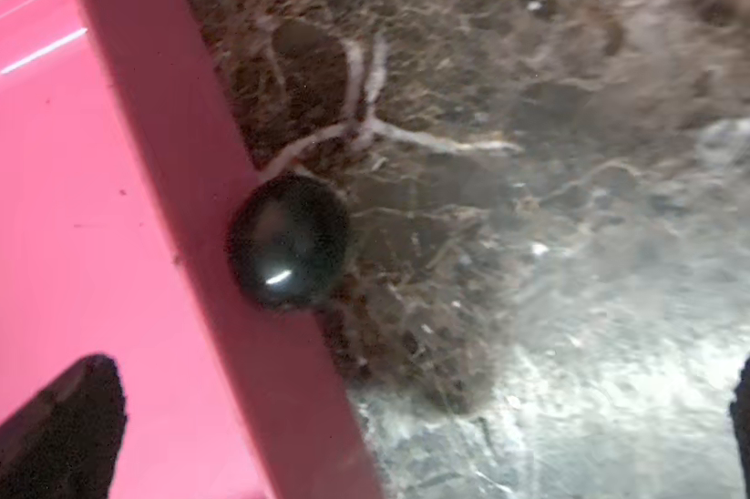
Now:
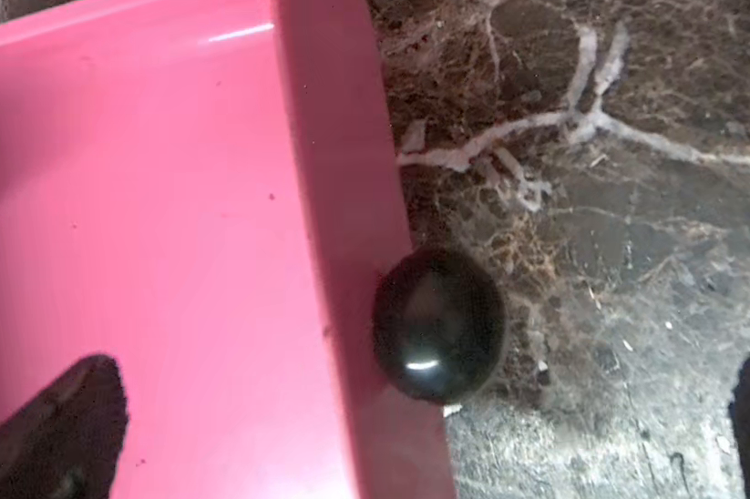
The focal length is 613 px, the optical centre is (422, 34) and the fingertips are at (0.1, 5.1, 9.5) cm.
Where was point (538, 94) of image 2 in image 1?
[321, 109]
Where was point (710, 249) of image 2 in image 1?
[478, 229]
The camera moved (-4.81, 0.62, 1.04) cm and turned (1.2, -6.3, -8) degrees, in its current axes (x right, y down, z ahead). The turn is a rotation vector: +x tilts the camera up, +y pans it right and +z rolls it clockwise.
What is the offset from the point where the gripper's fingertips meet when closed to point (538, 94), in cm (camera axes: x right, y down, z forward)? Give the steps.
Same point in image 1: (321, 109)
Lens distortion: small
Corrected for the turn = (321, 109) rotated by (-1.2, 6.3, 8) degrees = (379, 111)
Disparity in x = 379 − 538 = -159 px
Pixels from centre = 379 − 422 = -43 px
Depth = (focal length × move right − pixels from centre × move ahead) ÷ disparity = (613 × (-4.81) − (-43) × 1.04) ÷ (-159) = (-2948.53 − (-44.72)) ÷ (-159) = -2903.81 ÷ (-159) = 18.3 cm
Right of the camera = (x − centre x) × depth ÷ focal length = (538 − 422) × 18.3 ÷ 613 = 3.5 cm
Down from the camera = (y − centre y) × depth ÷ focal length = (94 − 34) × 18.3 ÷ 613 = 1.8 cm
From the fingertips = (right, down, depth) − fingertips = (3.5, 1.8, 18.3) − (0.1, 5.1, 9.5) = (3.4, -3.3, 8.8) cm
Between the fingers? no
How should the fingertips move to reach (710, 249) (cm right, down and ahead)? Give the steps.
Same point in image 1: (478, 229)
Lens distortion: small
Corrected for the turn = (478, 229) rotated by (-1.2, 6.3, 8) degrees = (518, 257)
Disparity in x = 518 − 710 = -192 px
Pixels from centre = 518 − 422 = 96 px
Depth = (focal length × move right − pixels from centre × move ahead) ÷ disparity = (613 × (-4.81) − 96 × 1.04) ÷ (-192) = (-2948.53 − 99.84) ÷ (-192) = -3048.37 ÷ (-192) = 15.9 cm
Right of the camera ≈ 7.5 cm
Down from the camera ≈ 5.2 cm
From the fingertips = (right, down, depth) − fingertips = (7.5, 5.2, 15.9) − (0.1, 5.1, 9.5) = (7.4, 0.1, 6.4) cm
Between the fingers? no
